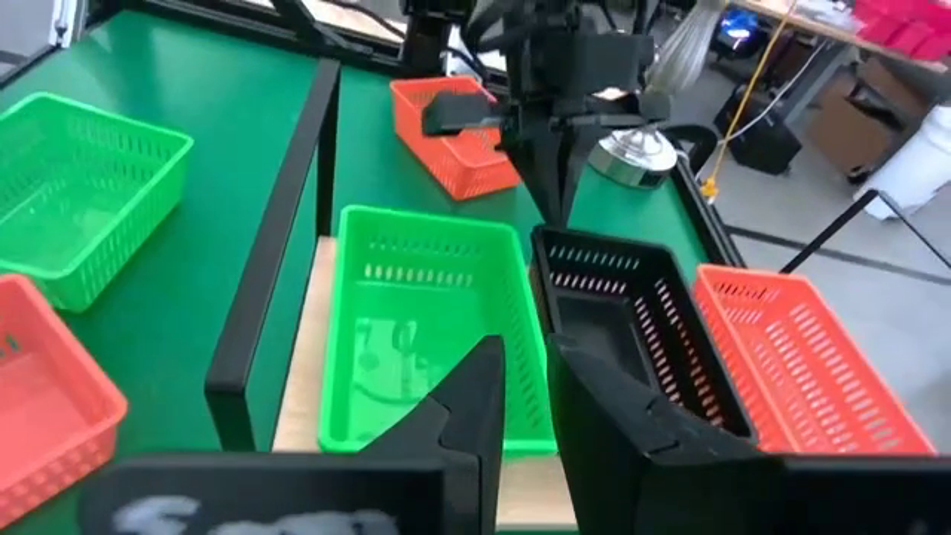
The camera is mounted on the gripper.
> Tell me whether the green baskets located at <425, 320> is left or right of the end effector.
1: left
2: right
1
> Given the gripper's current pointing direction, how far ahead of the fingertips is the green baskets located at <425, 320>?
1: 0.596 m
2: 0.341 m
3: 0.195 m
3
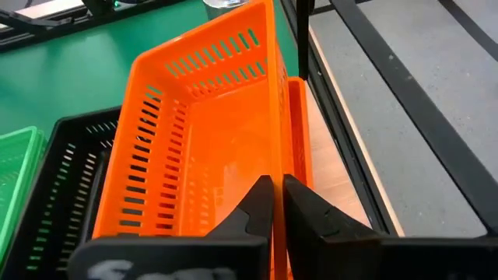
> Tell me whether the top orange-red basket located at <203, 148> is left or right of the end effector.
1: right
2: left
2
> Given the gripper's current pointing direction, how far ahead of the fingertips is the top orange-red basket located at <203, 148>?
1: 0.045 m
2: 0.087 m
2
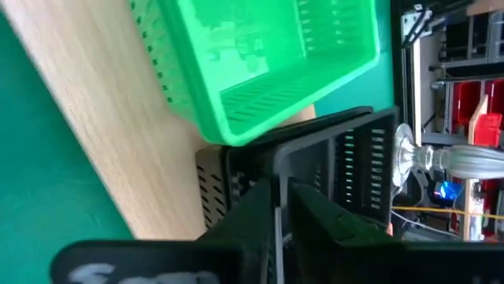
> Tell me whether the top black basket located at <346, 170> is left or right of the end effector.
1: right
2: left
1
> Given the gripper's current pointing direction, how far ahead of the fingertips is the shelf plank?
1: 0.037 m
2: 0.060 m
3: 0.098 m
1
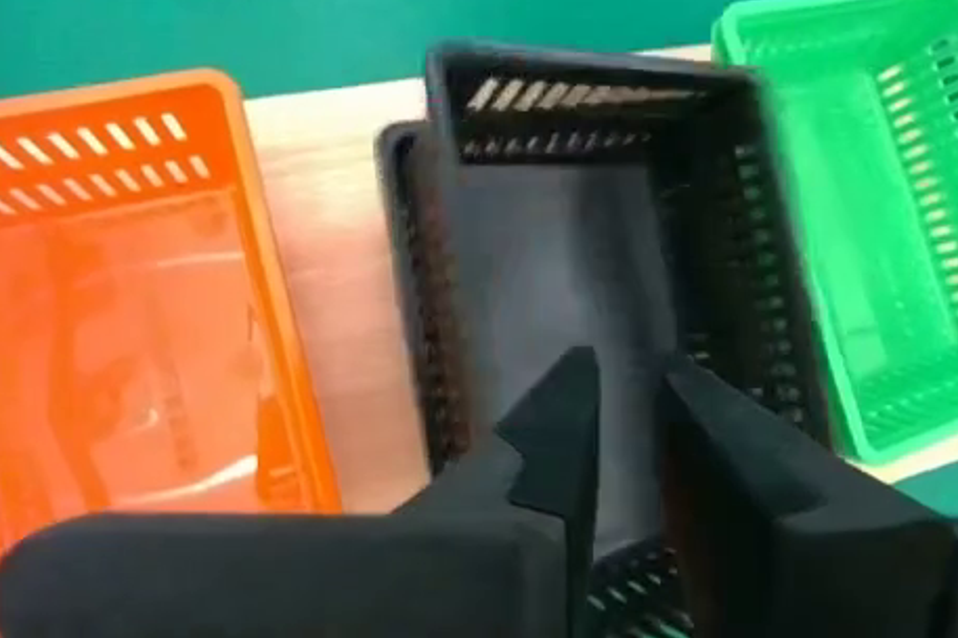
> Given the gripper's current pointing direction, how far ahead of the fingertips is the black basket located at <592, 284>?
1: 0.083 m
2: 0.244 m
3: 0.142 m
3
